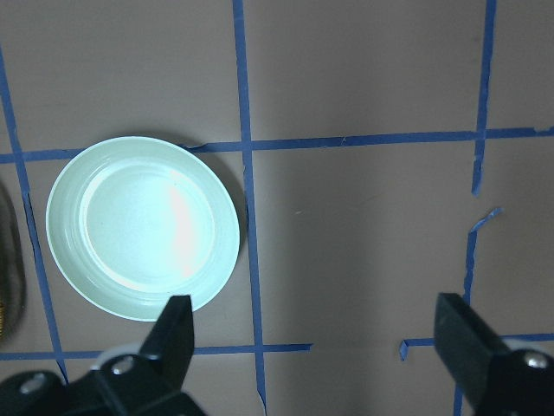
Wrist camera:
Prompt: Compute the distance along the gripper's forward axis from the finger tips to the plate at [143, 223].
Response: 26.5 cm

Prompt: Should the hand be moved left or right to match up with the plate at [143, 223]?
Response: left

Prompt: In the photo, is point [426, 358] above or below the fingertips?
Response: below

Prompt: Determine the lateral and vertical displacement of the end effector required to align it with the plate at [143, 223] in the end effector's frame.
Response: left 16.7 cm; down 3.5 cm

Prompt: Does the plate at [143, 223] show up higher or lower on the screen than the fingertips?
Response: higher

